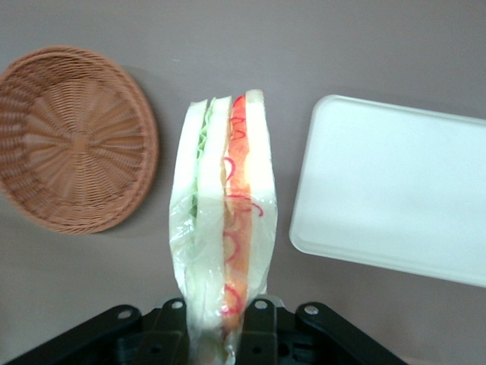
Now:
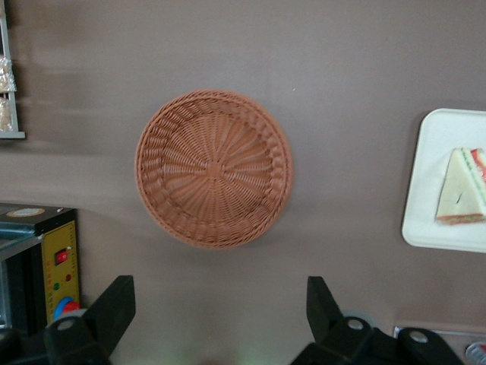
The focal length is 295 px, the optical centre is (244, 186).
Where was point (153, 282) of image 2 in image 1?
[10, 269]
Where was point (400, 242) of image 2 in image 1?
[289, 246]
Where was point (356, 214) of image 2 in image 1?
hidden
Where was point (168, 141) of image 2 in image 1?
[31, 106]
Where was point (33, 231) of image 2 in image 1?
out of view
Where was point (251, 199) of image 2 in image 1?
[121, 181]
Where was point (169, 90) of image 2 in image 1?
[37, 48]
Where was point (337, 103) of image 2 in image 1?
[223, 79]
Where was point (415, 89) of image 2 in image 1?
[310, 72]
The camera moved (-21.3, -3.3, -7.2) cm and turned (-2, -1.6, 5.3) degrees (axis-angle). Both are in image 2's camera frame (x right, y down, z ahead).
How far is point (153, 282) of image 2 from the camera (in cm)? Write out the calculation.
Same point in image 1: (10, 269)
Lens distortion: small
With the camera's turn undone = (10, 269) rotated by (2, 1.6, -5.3) degrees = (33, 277)
Disparity in x = 33 − 153 = -120 px
Pixels from centre = 33 − 244 = -211 px
Depth = (focal length × move right − pixels from centre × move ahead) ÷ disparity = (295 × (-21.3) − (-211) × (-7.2)) ÷ (-120) = (-6283.5 − 1519.2) ÷ (-120) = -7802.7 ÷ (-120) = 65.0 cm
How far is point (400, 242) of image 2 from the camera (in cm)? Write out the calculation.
Same point in image 1: (289, 246)
Lens distortion: small
With the camera's turn undone = (289, 246) rotated by (2, 1.6, -5.3) degrees = (302, 231)
Disparity in x = 302 − 400 = -98 px
Pixels from centre = 302 − 244 = 58 px
Depth = (focal length × move right − pixels from centre × move ahead) ÷ disparity = (295 × (-21.3) − 58 × (-7.2)) ÷ (-98) = (-6283.5 − (-417.6)) ÷ (-98) = -5865.9 ÷ (-98) = 59.9 cm
